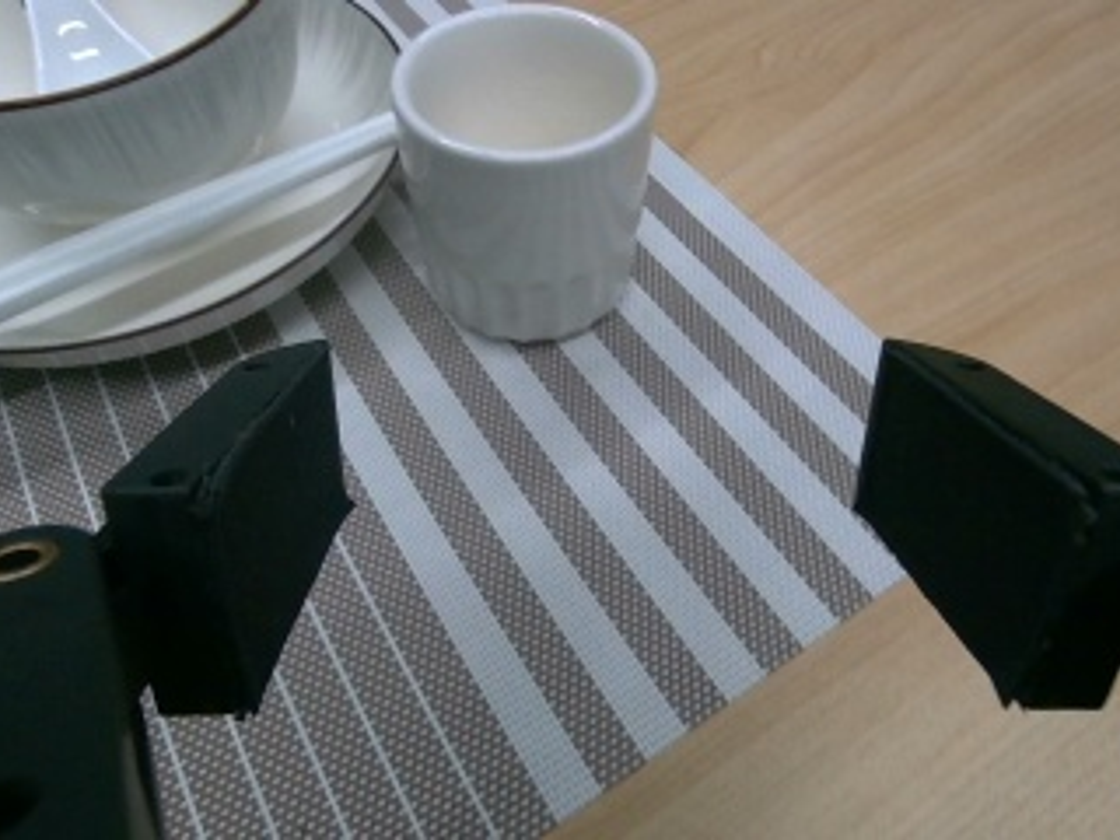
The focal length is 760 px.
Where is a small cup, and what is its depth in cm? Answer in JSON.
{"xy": [523, 82], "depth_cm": 21.1}
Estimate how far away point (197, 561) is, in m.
0.072
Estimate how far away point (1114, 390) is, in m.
0.219
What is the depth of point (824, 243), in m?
0.249
